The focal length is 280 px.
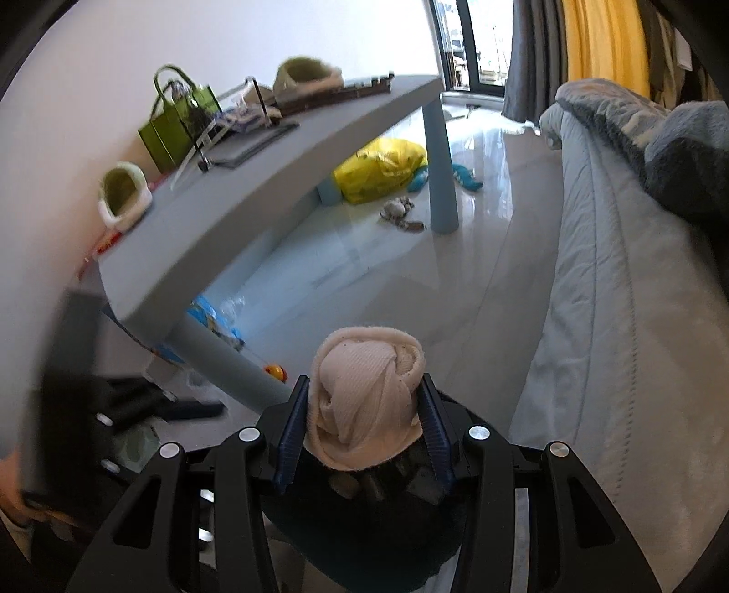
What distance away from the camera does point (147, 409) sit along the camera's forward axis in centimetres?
14.3

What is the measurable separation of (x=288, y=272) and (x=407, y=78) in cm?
64.4

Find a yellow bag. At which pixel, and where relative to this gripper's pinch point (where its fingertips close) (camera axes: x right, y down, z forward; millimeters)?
(377, 168), offset (47, -518, 756)

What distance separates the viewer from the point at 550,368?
0.223 meters

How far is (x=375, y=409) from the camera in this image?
3.62 inches

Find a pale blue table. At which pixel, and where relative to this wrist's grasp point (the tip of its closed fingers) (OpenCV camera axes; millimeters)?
[272,181], offset (-95, -165, 126)

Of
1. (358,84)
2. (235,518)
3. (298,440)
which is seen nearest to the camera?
(235,518)

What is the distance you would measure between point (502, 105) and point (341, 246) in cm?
163.7

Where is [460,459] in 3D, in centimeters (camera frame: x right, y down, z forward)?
(2.7, 4.2, 6.6)

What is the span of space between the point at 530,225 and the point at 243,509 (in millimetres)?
923

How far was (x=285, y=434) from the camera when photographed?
7.9cm

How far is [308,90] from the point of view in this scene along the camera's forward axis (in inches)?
14.57

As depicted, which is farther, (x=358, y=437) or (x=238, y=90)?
(x=238, y=90)

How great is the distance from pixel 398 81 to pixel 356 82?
9.5 cm

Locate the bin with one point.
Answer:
[364,538]

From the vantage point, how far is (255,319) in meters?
0.770

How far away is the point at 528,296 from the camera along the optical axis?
23.76 inches

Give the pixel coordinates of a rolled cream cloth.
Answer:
(370, 383)

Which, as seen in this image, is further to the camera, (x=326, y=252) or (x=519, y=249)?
(x=326, y=252)

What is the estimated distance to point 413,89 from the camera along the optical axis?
377 mm

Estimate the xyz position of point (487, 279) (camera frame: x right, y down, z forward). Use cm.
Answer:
(31.4, -7.1, 66.3)
